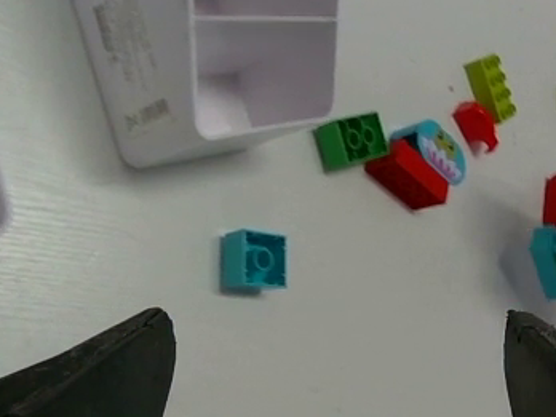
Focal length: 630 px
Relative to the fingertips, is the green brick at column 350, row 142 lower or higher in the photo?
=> higher
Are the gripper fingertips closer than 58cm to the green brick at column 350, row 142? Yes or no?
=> yes
